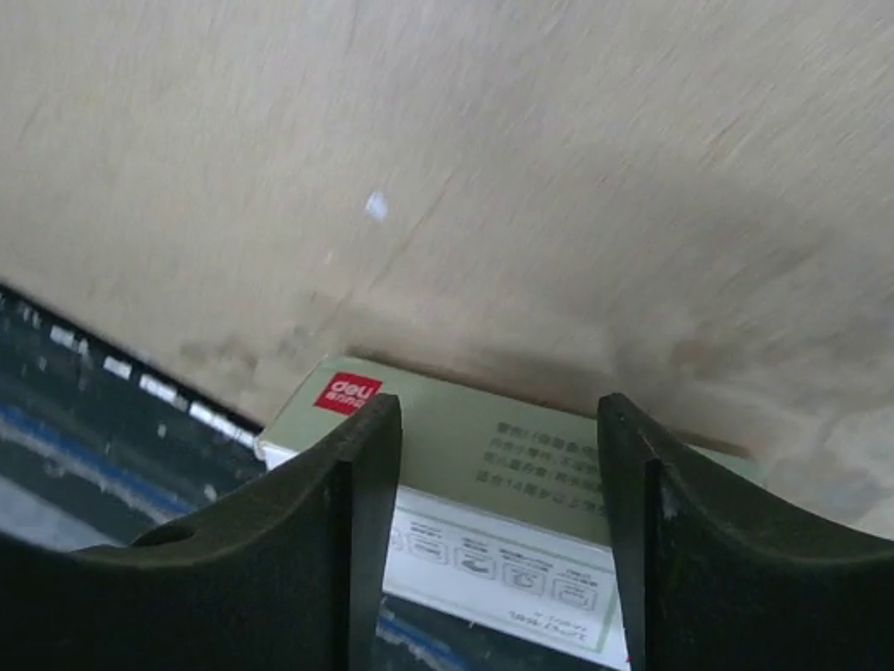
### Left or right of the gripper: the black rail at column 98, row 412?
left

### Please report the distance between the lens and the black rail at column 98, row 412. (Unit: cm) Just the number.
23.4

